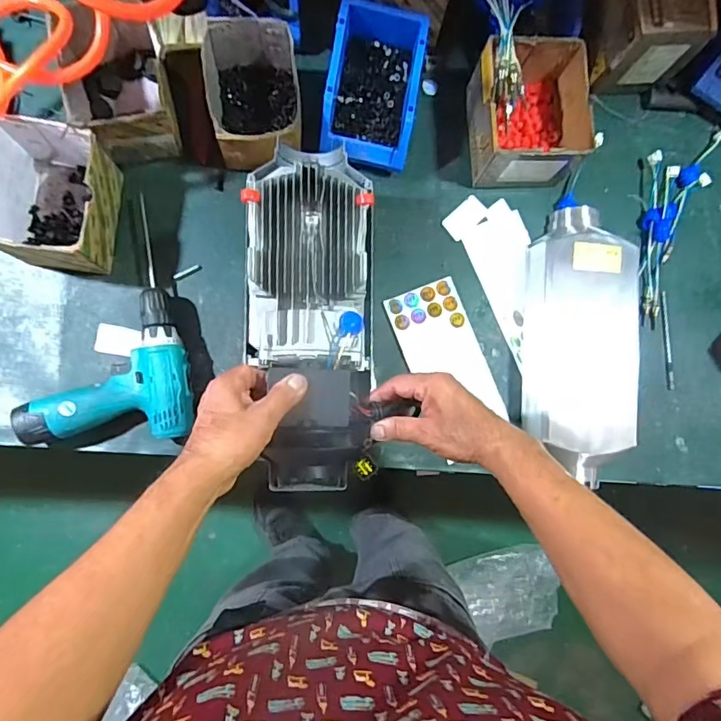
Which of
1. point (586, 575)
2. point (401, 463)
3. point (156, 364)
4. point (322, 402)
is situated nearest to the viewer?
point (586, 575)

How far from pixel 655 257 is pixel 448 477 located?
83.3cm

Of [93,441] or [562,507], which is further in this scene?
[93,441]

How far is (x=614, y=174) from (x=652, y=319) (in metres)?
0.22

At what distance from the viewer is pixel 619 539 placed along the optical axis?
0.37 m

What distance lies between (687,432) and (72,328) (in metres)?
0.88

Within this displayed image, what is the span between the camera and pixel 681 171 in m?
0.75

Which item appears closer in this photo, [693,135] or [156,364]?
[156,364]

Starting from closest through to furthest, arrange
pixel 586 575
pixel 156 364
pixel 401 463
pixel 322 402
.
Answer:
1. pixel 586 575
2. pixel 322 402
3. pixel 156 364
4. pixel 401 463

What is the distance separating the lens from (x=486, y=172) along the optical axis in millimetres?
683

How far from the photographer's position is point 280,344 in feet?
1.69

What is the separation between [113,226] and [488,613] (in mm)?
1216

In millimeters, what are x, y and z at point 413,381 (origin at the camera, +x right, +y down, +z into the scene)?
(54, 22, 499)

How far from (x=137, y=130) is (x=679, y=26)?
675mm

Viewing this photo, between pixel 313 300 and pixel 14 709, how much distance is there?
37.7 cm

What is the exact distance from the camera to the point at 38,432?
2.039ft

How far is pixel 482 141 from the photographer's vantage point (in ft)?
2.25

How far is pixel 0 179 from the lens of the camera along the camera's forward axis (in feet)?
2.04

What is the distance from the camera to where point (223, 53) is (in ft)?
2.32

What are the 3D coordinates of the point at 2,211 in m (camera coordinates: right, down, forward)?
(-0.414, -0.170, 0.629)

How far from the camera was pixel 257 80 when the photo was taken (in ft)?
2.35

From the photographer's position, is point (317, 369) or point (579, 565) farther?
point (317, 369)

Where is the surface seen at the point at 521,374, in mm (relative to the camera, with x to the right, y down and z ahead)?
(233, 21, 713)
